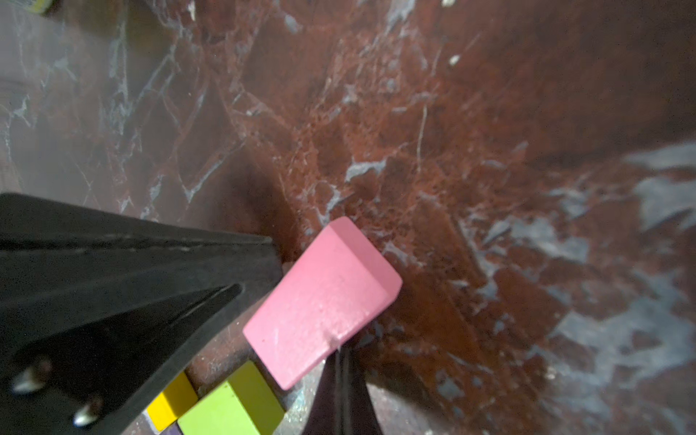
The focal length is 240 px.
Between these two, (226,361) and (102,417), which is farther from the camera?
(226,361)

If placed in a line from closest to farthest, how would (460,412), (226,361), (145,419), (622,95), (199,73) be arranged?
(622,95) → (460,412) → (199,73) → (226,361) → (145,419)

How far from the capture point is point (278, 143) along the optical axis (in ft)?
0.315

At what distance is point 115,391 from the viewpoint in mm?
77

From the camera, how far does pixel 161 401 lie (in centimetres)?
14.0

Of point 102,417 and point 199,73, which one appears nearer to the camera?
point 102,417

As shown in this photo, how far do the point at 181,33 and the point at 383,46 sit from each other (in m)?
0.095

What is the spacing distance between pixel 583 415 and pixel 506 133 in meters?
0.075

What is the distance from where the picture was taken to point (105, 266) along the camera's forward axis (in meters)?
0.062

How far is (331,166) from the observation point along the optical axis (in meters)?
0.088

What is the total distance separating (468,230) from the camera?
7.2 cm

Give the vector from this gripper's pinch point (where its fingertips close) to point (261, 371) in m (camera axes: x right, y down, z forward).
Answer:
(-0.040, 0.020, 0.027)

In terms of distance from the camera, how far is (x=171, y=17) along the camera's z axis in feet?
0.359

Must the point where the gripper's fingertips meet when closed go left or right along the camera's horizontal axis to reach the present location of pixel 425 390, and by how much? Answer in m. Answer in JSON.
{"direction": "right", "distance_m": 0.029}

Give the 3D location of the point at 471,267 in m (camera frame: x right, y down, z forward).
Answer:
(0.039, 0.014, 0.074)

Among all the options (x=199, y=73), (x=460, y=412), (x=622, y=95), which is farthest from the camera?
(x=199, y=73)

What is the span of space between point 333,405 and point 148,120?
0.150 m

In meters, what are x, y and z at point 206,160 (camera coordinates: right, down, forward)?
(-0.062, -0.025, 0.114)

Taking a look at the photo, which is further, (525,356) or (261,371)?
(261,371)

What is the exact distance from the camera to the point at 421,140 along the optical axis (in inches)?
2.92

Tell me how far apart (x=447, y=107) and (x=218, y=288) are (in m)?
0.095

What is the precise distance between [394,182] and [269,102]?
0.057 meters

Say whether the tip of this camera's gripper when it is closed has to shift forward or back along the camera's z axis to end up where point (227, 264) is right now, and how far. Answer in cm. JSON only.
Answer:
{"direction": "back", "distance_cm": 1.7}

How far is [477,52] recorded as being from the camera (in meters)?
0.065

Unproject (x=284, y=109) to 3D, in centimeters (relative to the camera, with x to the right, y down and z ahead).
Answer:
(-2.1, -3.8, 9.2)

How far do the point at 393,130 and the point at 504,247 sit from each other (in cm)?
4.6

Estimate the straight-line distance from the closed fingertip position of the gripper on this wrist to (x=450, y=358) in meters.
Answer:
0.039
